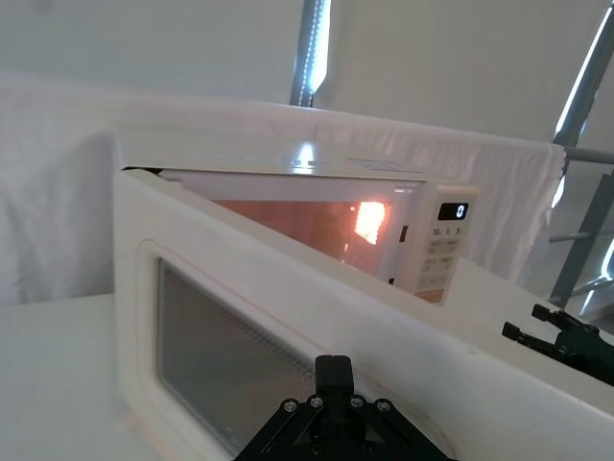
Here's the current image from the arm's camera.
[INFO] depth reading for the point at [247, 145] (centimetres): 53.1
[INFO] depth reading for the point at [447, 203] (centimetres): 48.2
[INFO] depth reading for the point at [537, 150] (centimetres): 117.2
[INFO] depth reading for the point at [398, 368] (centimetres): 17.5
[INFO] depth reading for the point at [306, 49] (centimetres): 91.6
